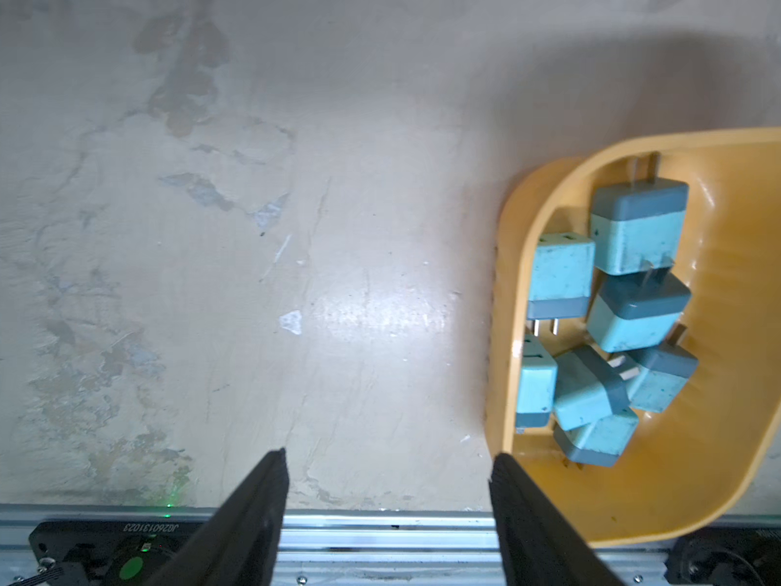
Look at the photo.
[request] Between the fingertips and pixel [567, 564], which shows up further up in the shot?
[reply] The fingertips.
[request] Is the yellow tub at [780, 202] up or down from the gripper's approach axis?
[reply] Up.
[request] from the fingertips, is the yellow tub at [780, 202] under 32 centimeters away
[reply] Yes.
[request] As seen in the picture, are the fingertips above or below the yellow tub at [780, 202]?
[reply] Below.
